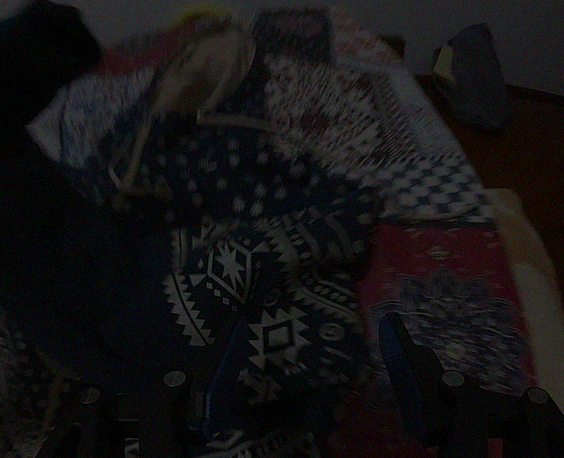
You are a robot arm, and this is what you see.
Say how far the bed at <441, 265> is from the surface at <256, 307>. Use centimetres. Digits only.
12.4
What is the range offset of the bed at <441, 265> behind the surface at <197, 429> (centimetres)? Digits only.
12.1
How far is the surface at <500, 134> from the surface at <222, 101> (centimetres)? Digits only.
120.9
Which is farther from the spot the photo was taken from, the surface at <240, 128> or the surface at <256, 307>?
surface at <240, 128>
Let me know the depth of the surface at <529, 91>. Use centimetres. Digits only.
105.5
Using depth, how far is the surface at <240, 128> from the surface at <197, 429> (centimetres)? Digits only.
25.4
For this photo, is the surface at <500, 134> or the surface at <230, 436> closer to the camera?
surface at <230, 436>
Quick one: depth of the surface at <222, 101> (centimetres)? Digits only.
31.9
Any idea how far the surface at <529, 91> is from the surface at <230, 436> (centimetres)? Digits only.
181.7
